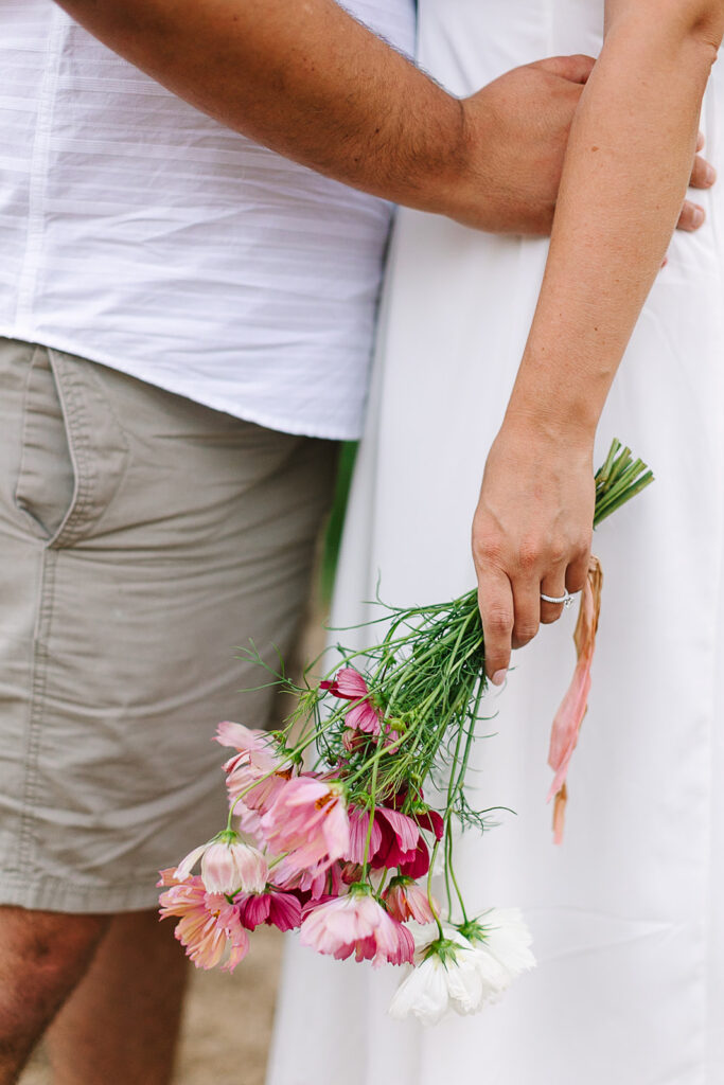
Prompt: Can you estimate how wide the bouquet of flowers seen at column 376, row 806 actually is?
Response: 0.249 meters.

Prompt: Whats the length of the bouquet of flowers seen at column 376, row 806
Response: 0.430 meters.

